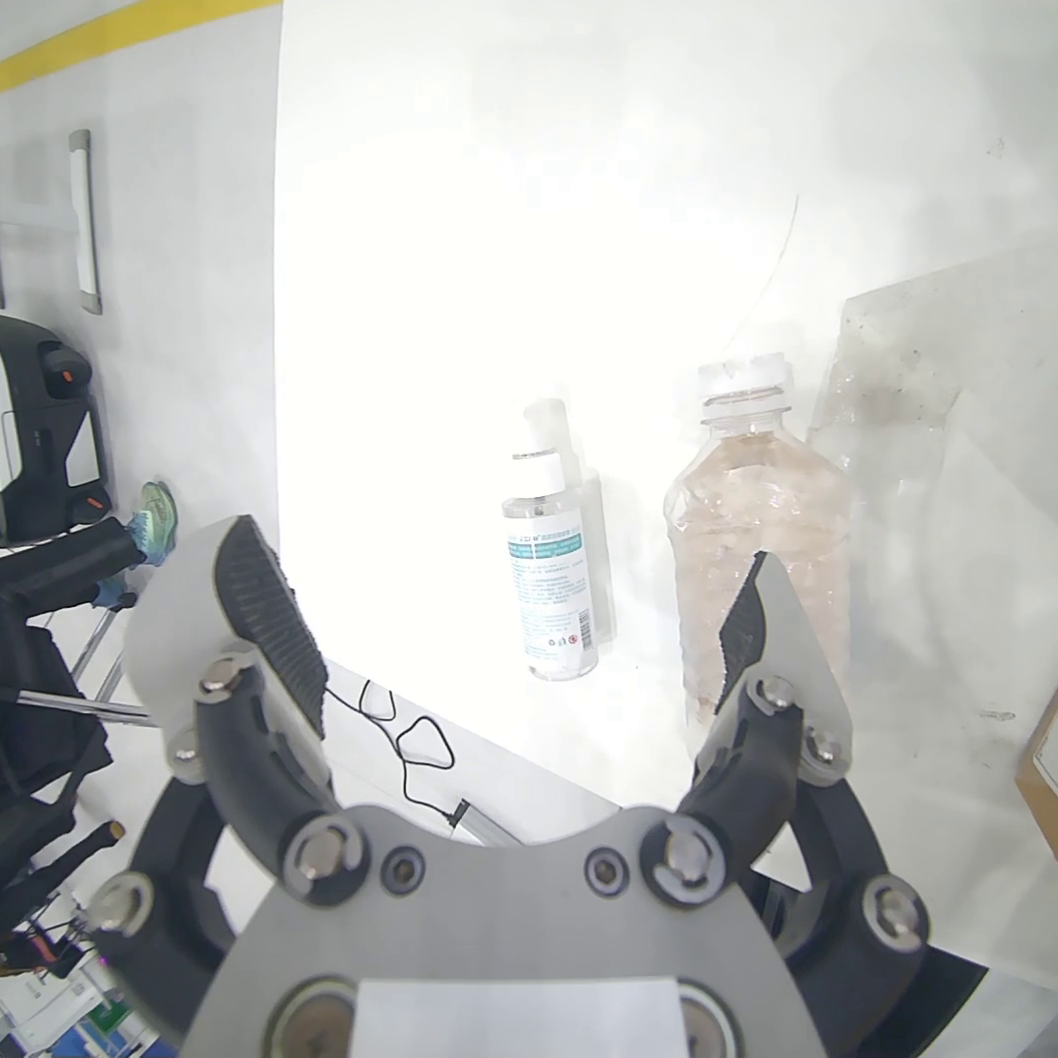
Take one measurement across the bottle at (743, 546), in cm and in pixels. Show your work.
Physical span ~ 6.2 cm
Edges: (675, 554), (847, 536)
Span in the image = sqrt((847 - 675)**2 + (554 - 536)**2) = 173 px
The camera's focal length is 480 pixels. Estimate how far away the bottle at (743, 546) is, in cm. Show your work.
Depth = focal length * physical span / span in the image = 480 * 6.2 / 173 = 17.2 cm
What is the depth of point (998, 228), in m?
0.15
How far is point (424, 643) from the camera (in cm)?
32.7
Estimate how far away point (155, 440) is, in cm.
139.7
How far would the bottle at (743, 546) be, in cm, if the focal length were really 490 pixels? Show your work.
Depth = focal length * physical span / span in the image = 490 * 6.2 / 173 = 17.6 cm
